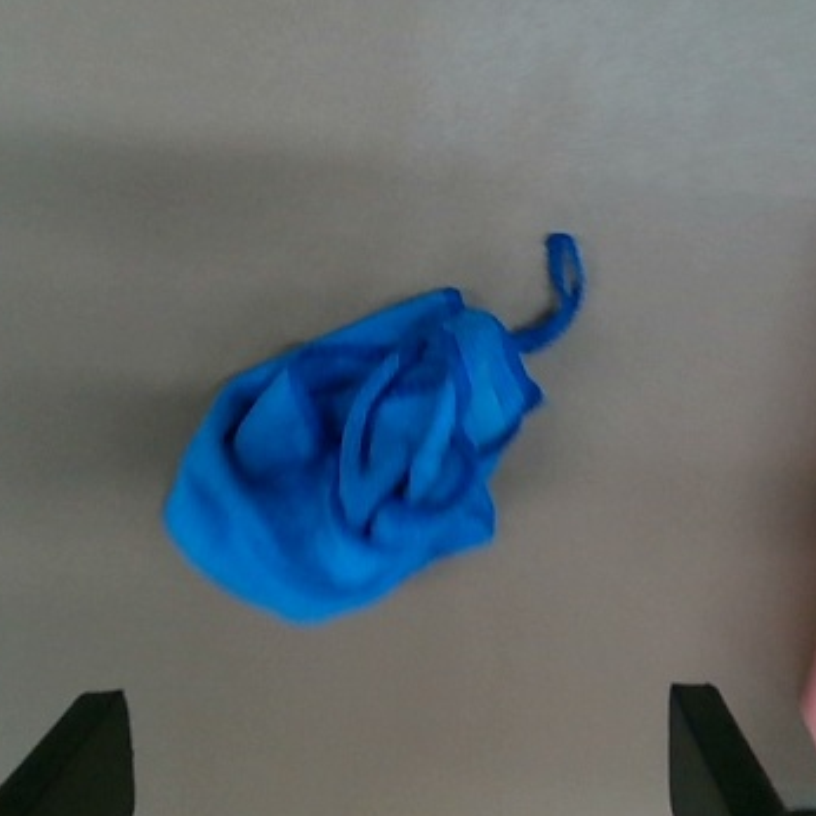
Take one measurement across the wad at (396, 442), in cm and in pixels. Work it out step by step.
Real size ≈ 13.1 cm
Edges: (182, 551), (532, 375)
Size in the image = √((532 − 182)² + (551 − 375)²) = 392 px
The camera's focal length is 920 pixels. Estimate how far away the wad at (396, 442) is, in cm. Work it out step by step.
Depth = focal length × real size ÷ size in the image = 920 × 13.1 ÷ 392 = 30.7 cm
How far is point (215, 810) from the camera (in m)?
0.377
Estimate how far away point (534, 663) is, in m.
0.363
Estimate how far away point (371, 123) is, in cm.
30.2
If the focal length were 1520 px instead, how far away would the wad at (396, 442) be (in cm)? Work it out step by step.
Depth = focal length × real size ÷ size in the image = 1520 × 13.1 ÷ 392 = 50.8 cm
